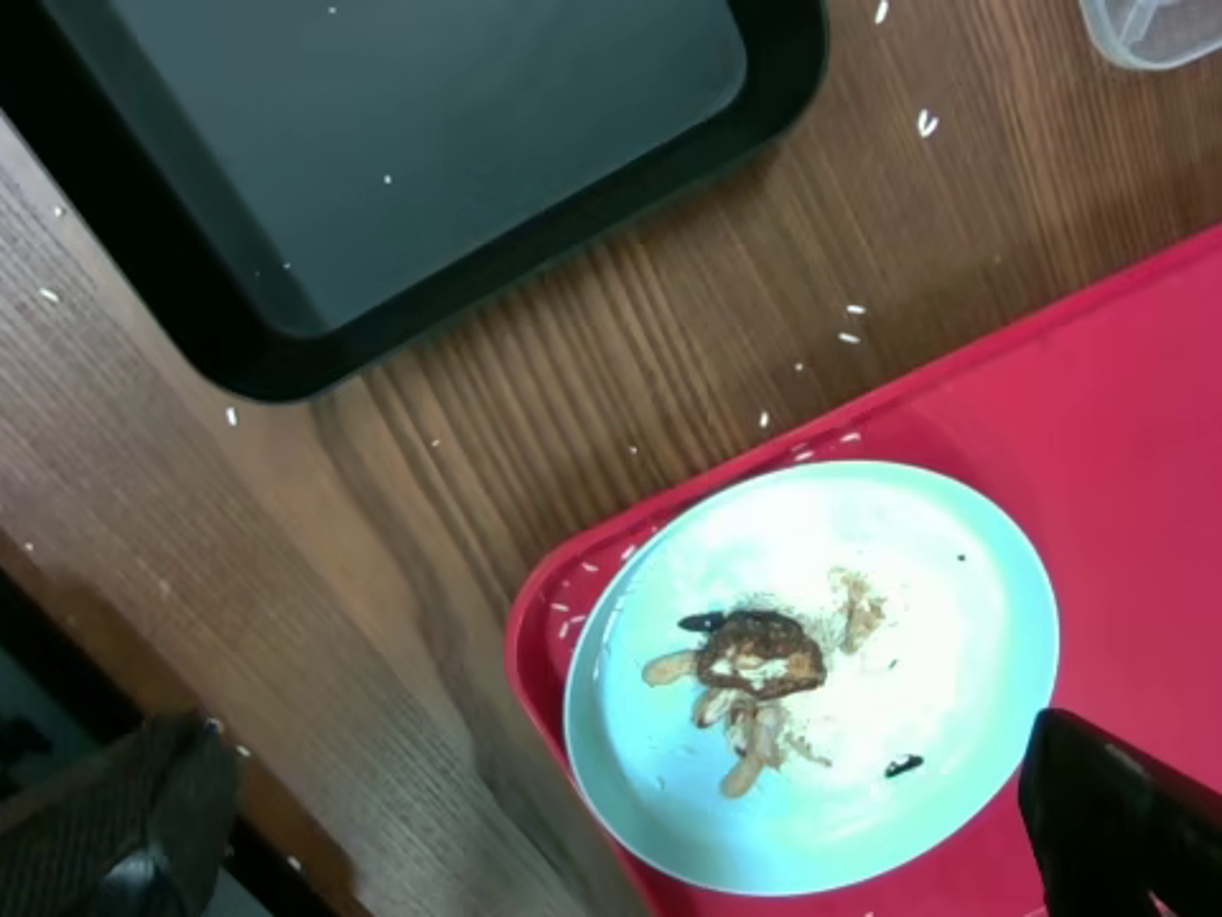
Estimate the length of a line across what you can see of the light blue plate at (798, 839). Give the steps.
True size ≈ 18.3 cm
Opposite edges: (571, 759), (1051, 598)
Size in the image = √((1051 - 571)² + (759 - 598)²) = 506 px
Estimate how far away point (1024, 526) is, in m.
0.310
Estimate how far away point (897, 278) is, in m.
0.275
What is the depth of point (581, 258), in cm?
26.1
